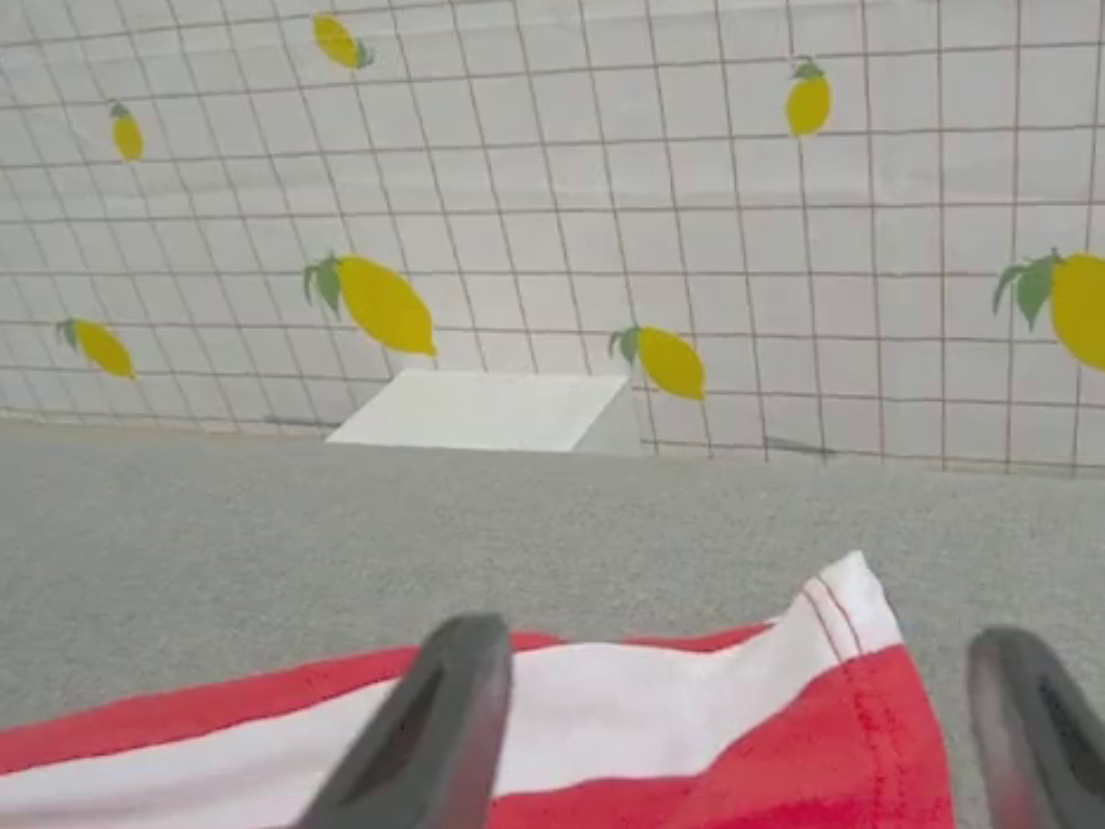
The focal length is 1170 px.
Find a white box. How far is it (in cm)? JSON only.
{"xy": [478, 407], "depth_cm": 93.6}
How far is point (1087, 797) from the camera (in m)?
0.089
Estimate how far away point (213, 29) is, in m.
0.880
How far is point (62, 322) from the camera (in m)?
1.111
